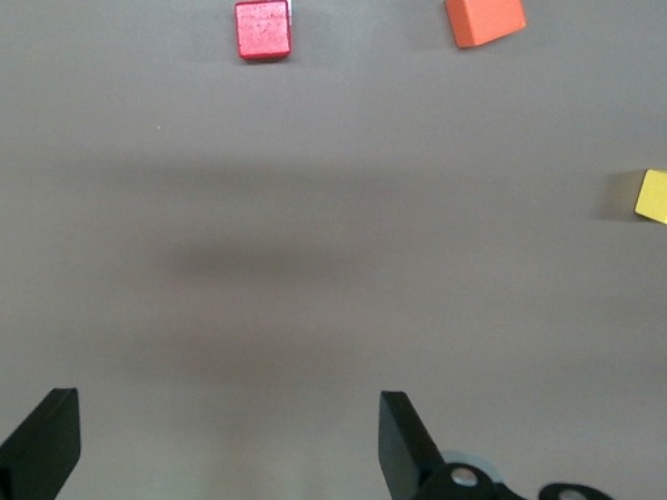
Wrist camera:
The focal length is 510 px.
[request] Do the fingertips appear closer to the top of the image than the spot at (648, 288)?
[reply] No.
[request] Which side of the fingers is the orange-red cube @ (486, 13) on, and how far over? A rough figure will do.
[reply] Right 0.22 metres.
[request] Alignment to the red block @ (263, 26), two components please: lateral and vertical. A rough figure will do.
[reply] Right 0.01 metres, up 0.20 metres.
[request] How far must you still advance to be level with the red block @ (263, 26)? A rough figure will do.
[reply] 0.33 metres.
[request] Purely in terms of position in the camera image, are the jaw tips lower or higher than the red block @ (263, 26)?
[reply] Lower.
